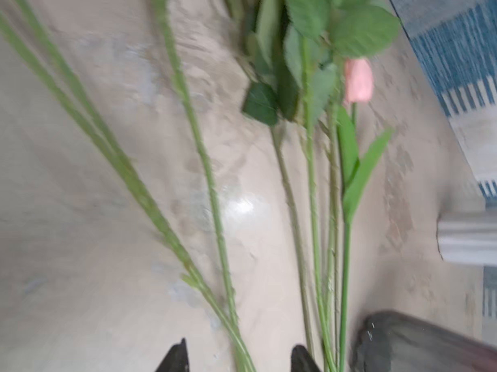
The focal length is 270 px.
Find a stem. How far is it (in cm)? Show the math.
Location: (275, 139)
Opposite edges: (278, 139), (313, 346)
Size in pixels = √((313 - 278)² + (346 - 139)²) = 210 px
Real size ≈ 17.3 cm
Depth = focal length × real size / size in pixels = 270 × 17.3 / 210 = 22.2 cm
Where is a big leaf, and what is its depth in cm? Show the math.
Location: (367, 29)
Opposite edges: (346, 14), (381, 49)
Size in pixels = √((381 - 346)² + (49 - 14)²) = 49 px
Real size ≈ 3.6 cm
Depth = focal length × real size / size in pixels = 270 × 3.6 / 49 = 19.8 cm
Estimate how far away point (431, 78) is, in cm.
51.0
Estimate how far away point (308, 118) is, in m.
0.213
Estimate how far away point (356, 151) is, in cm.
28.4
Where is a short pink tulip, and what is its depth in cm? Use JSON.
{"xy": [359, 76], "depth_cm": 26.8}
